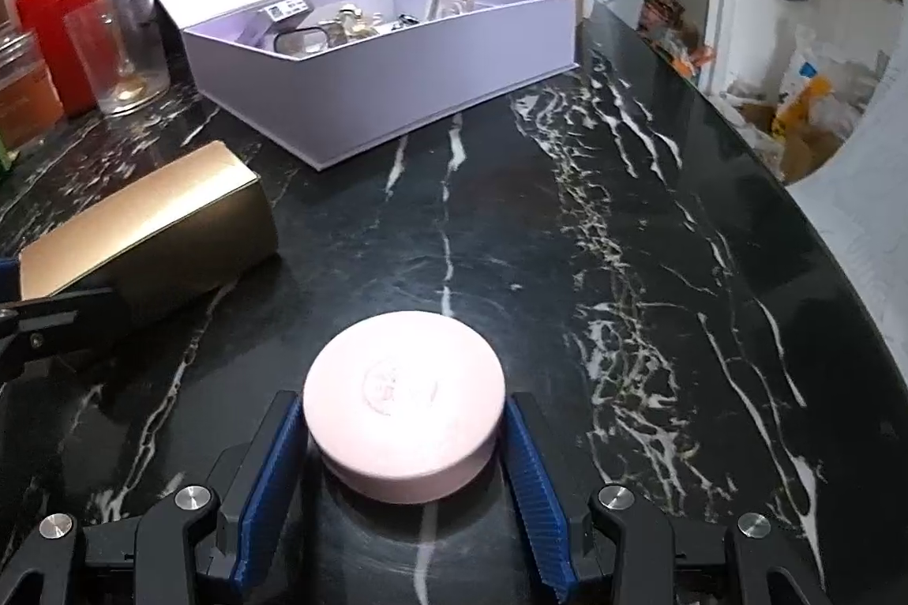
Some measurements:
**Look at the open lilac box at pixel column 384, row 67. Is the pink round case at pixel column 405, row 415 farther from the camera than that, or closer?
1) closer
2) farther**
1

**If the fingers spread to 3 cm, is the pink round case at pixel column 405, row 415 narrow enough for them?
1) No
2) Yes**
1

**To land on the pink round case at pixel column 405, row 415, should the open lilac box at pixel column 384, row 67 move up or down on screen?
1) up
2) down**
2

